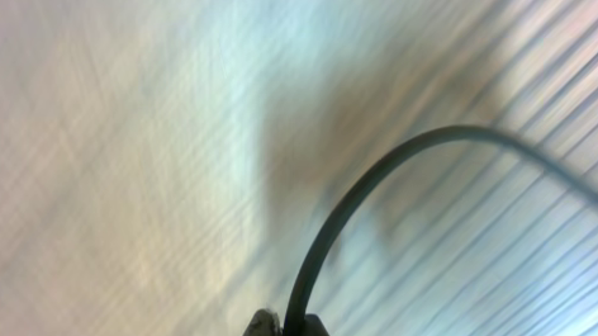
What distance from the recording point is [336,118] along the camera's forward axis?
0.574 feet

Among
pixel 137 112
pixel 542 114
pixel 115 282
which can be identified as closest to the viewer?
pixel 542 114

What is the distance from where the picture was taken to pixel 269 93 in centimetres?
17.7

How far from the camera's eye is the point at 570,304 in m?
0.176

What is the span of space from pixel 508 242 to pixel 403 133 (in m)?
0.065

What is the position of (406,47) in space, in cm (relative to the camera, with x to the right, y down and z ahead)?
(4.3, -4.8, 16.5)

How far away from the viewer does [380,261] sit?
18.5 centimetres

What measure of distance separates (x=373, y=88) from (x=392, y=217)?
5.6 cm

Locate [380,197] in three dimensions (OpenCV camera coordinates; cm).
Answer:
(3.6, 1.3, 17.9)

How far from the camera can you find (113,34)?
18.2 centimetres

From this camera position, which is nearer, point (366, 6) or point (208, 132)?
point (366, 6)

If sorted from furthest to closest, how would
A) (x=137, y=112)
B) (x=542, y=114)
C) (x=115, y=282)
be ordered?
(x=115, y=282), (x=137, y=112), (x=542, y=114)

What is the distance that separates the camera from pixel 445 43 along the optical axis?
163 millimetres

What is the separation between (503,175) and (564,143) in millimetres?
26

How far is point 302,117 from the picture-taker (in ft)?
0.581

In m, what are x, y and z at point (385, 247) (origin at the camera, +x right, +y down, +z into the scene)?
(0.039, 0.036, 0.183)

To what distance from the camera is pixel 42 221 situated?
0.680ft

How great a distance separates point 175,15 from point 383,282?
5.85 inches

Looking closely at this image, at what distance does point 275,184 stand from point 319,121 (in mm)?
35

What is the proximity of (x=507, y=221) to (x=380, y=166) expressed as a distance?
5.8cm

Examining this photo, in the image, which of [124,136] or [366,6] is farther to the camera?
[124,136]

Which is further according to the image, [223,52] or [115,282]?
[115,282]

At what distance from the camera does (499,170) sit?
16.9cm
